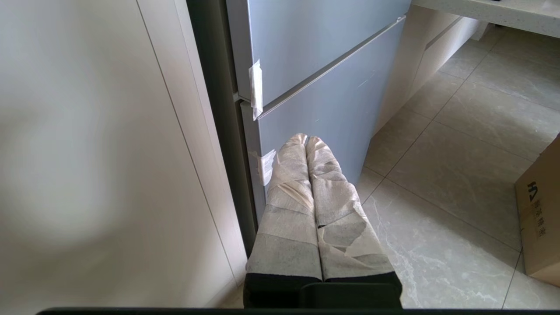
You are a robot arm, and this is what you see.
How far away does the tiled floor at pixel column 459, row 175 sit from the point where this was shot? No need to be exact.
The tiled floor at pixel column 459, row 175 appears at a camera distance of 147 cm.
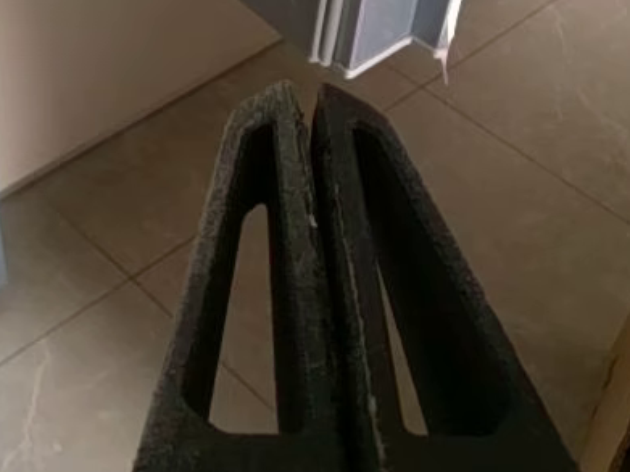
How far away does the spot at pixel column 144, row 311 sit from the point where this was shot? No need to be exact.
The spot at pixel column 144, row 311 appears at a camera distance of 139 cm.
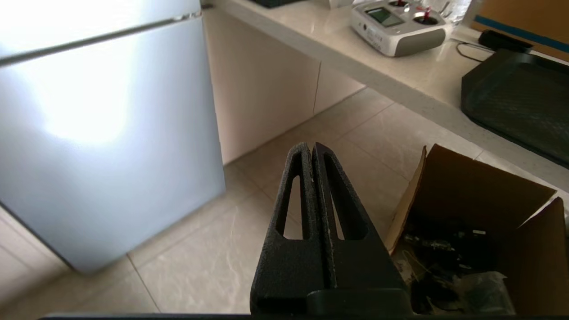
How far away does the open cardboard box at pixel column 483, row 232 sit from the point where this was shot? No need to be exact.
The open cardboard box at pixel column 483, row 232 appears at a camera distance of 118 cm.
